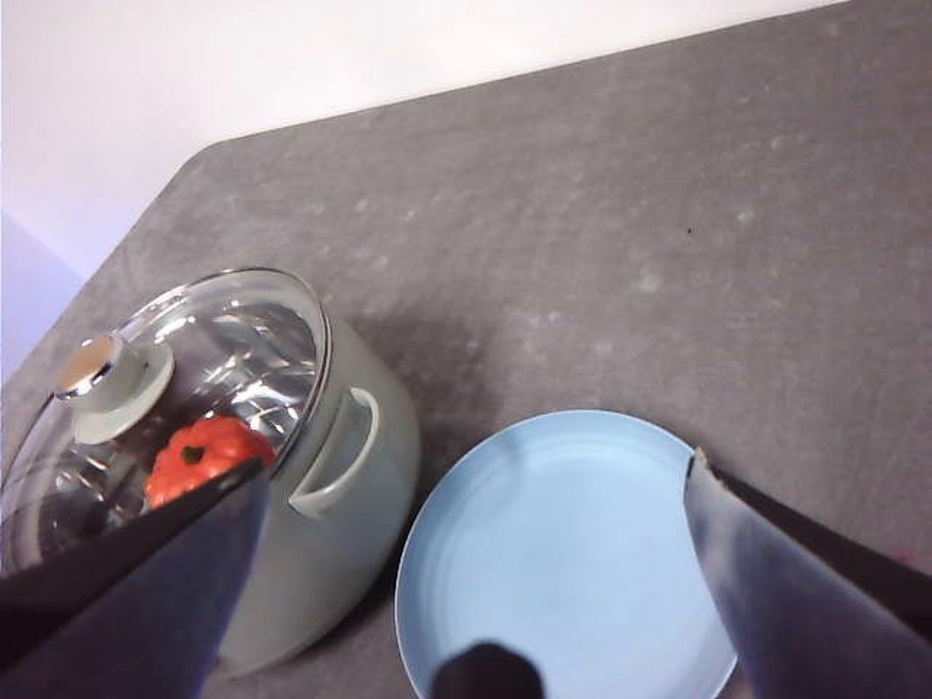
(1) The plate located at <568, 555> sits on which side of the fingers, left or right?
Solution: I'm going with right.
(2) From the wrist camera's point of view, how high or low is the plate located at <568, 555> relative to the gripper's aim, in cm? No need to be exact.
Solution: About 18 centimeters down.
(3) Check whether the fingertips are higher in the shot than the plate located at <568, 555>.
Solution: Yes.
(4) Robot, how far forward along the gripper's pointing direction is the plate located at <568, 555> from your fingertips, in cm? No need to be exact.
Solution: About 20 centimeters along the axis.
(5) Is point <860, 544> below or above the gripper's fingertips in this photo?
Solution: Point <860, 544> appears below the gripper's fingertips in the photo.
